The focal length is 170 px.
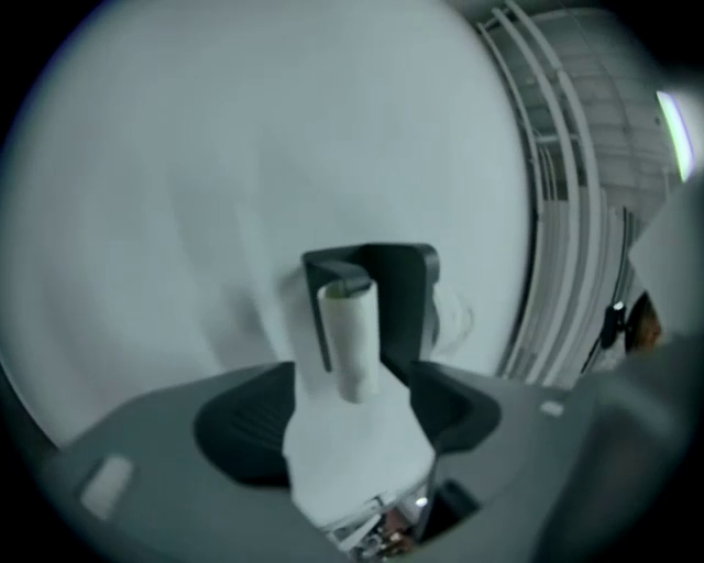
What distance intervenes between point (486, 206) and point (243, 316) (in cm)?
55.9

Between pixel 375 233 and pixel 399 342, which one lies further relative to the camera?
pixel 375 233

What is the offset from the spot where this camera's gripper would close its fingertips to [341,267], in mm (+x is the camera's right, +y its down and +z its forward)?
(-18, -63, 14)

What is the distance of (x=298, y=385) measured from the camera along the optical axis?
197 millimetres

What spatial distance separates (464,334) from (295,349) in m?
0.210

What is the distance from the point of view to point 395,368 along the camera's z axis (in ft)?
0.622

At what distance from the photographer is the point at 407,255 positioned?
0.465 ft

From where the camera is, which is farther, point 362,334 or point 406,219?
point 406,219

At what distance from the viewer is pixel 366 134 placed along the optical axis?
170 mm

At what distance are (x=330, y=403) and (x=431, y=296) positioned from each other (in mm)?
230

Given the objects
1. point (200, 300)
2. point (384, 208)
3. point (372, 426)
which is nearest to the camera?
point (200, 300)

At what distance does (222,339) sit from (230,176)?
6.42 inches

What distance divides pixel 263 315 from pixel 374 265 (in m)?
0.135

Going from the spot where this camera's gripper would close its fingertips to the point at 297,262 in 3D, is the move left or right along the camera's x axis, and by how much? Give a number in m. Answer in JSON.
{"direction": "left", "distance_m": 0.068}

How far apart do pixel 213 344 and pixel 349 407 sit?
23.8 cm

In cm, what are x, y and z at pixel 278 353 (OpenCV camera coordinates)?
(-8.8, 8.5, 17.5)

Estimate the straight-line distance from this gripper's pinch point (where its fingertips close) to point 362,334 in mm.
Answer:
16

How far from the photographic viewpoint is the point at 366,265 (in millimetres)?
207

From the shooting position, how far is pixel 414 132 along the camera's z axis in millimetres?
201

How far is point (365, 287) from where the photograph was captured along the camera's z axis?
0.378ft

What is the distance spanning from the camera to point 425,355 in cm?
15.3

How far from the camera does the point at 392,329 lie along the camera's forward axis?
184mm

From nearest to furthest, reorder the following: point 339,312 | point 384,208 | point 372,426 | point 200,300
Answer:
1. point 339,312
2. point 200,300
3. point 384,208
4. point 372,426

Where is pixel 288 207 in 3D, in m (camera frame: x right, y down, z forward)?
(-0.066, -0.075, 0.153)

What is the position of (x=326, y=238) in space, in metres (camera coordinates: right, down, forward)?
(-0.031, -0.048, 0.179)

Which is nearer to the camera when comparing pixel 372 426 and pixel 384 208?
pixel 384 208

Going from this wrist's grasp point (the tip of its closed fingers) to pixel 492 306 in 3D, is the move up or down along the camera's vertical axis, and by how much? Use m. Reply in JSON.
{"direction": "down", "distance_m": 0.040}
